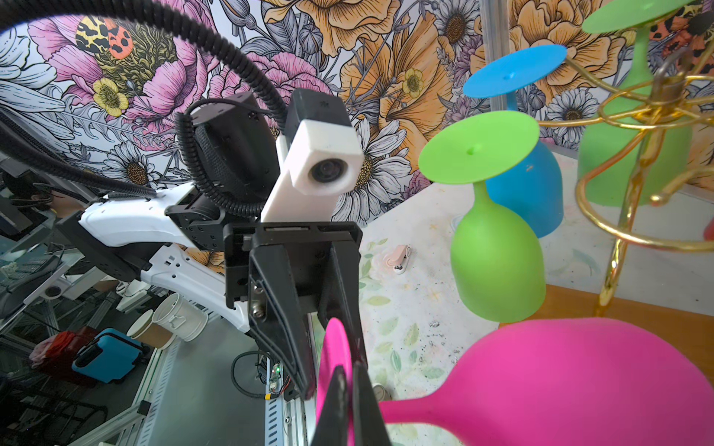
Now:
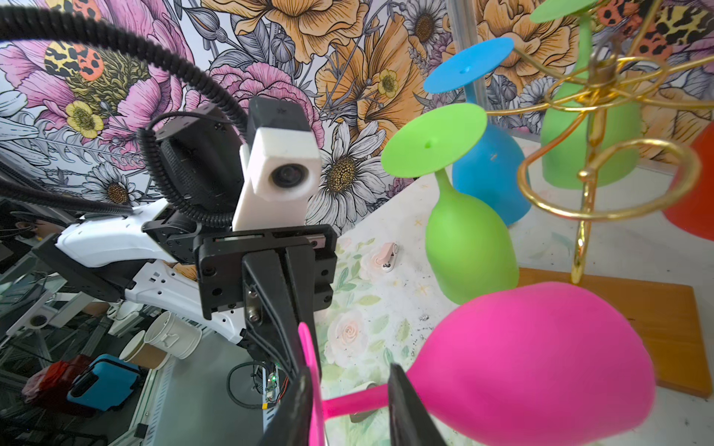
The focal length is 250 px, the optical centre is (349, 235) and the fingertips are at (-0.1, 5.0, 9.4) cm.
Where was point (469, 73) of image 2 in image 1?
[514, 79]
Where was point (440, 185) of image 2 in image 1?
[476, 193]
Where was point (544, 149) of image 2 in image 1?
[602, 167]
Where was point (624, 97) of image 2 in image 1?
[691, 118]
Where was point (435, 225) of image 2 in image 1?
[465, 233]
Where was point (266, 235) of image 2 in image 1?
[311, 228]
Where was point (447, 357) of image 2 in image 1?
[486, 382]
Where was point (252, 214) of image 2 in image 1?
[284, 206]
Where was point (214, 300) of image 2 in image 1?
[238, 289]
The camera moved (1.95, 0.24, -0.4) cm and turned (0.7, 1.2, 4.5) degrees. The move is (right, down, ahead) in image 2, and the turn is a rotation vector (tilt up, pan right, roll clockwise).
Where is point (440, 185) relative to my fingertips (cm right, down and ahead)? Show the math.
Same point in image 1: (476, 193)
Lens distortion: small
Corrected for the turn = (476, 193) rotated by (-0.7, -1.2, -4.5) degrees = (466, 187)
Shift in x = 466 - 440 = 26 px
Pixels from centre = 466 - 349 = 117 px
Depth = (focal length * move right - pixels from centre * move ahead) / shift = (250 * 1.95 - 117 * (-0.4)) / 26 = (487.5 - (-46.8)) / 26 = 534.3 / 26 = 20.5 cm
Right of the camera ≈ 7.5 cm
Down from the camera ≈ -3.9 cm
From the fingertips = (right, down, depth) - fingertips = (7.5, -3.9, 20.5) - (-0.1, 5.0, 9.4) = (7.6, -8.9, 11.1) cm
Between the fingers? no
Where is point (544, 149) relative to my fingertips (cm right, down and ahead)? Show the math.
Same point in image 1: (602, 167)
Lens distortion: small
Corrected for the turn = (602, 167) rotated by (-0.7, -1.2, -4.5) degrees = (585, 153)
Shift in x = 585 - 544 = 41 px
Pixels from centre = 585 - 349 = 236 px
Depth = (focal length * move right - pixels from centre * move ahead) / shift = (250 * 1.95 - 236 * (-0.4)) / 41 = (487.5 - (-94.4)) / 41 = 581.9 / 41 = 14.2 cm
Right of the camera ≈ 11.1 cm
Down from the camera ≈ -4.6 cm
From the fingertips = (right, down, depth) - fingertips = (11.1, -4.6, 14.2) - (-0.1, 5.0, 9.4) = (11.2, -9.6, 4.8) cm
Between the fingers? no
